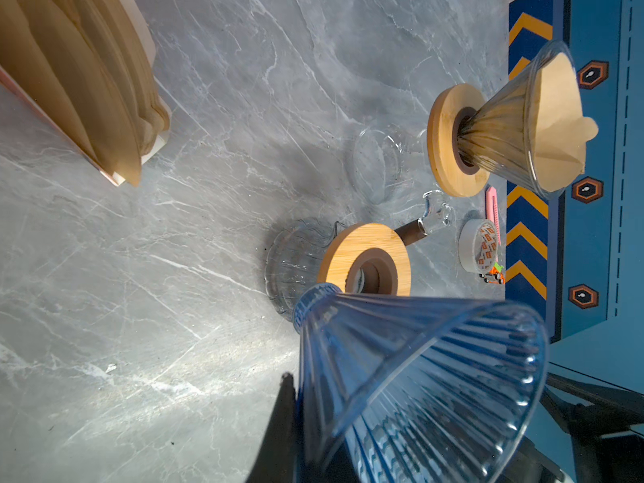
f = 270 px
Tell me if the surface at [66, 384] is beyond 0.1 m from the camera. yep
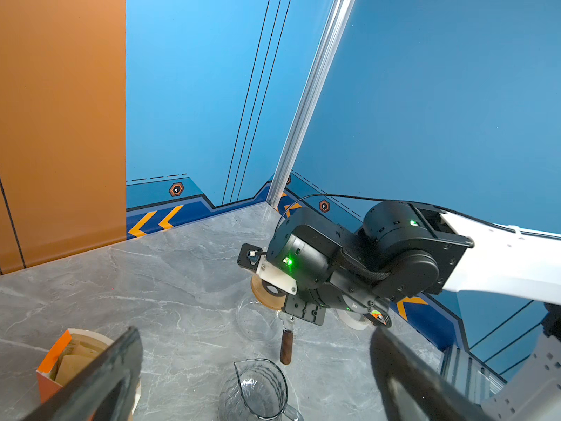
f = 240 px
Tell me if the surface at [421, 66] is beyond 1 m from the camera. nope
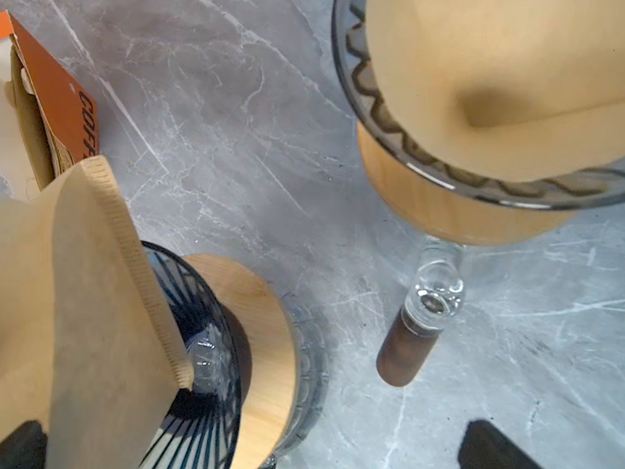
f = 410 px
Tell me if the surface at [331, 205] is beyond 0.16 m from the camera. yep
